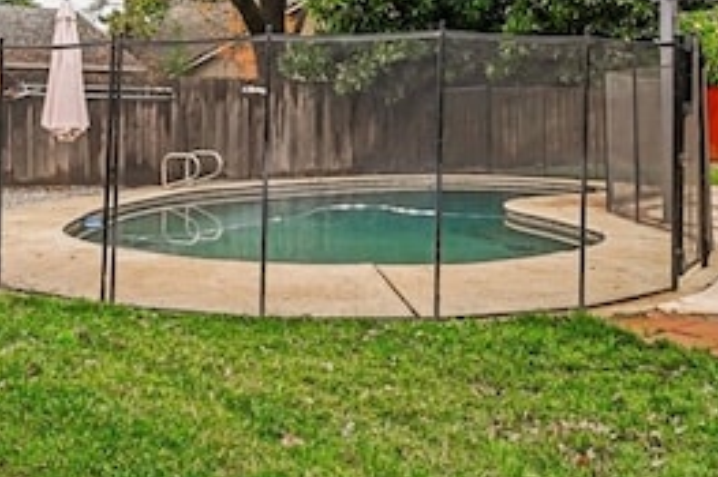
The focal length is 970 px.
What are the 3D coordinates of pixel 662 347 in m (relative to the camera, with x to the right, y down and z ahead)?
(1.44, 0.50, 5.00)

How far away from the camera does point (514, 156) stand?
1179 centimetres

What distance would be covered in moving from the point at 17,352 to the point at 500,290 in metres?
3.13

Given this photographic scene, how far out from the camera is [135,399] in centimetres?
411

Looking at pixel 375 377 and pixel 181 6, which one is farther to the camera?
pixel 181 6

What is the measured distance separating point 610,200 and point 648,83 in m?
1.91

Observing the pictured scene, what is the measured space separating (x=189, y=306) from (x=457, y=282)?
1831mm

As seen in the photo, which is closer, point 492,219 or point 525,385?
point 525,385

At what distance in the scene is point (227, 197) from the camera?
11726mm

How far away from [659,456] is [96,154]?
1148 centimetres

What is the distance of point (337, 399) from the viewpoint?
13.8 feet

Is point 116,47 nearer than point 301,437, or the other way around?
point 301,437

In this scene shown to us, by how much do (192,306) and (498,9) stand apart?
331 inches

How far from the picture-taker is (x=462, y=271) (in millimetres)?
7063

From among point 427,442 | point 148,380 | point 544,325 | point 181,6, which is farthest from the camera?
point 181,6

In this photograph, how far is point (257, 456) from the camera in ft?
11.6

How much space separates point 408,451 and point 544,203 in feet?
25.7

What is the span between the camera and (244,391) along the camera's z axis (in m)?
4.26

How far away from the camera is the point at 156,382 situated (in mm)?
4353

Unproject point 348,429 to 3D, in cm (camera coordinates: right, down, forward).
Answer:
(-5, 71, 383)

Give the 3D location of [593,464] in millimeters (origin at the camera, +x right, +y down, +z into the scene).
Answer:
(781, 753, 3553)

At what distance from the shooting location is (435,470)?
3.45 meters

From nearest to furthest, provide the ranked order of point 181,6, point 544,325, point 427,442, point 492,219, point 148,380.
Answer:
point 427,442 → point 148,380 → point 544,325 → point 492,219 → point 181,6
